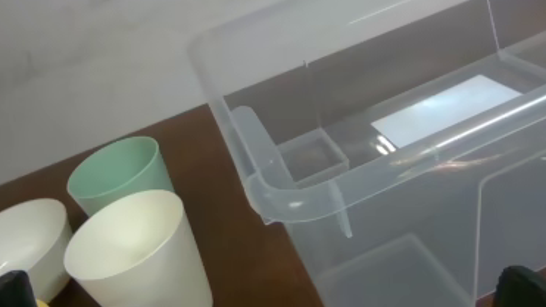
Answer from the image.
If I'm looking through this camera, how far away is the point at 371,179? 7.3 in.
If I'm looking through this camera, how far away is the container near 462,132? 7.2 in.
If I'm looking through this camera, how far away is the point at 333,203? 7.4 in.
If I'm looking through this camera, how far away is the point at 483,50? 18.8 in.
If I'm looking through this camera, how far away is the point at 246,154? 9.0 in.
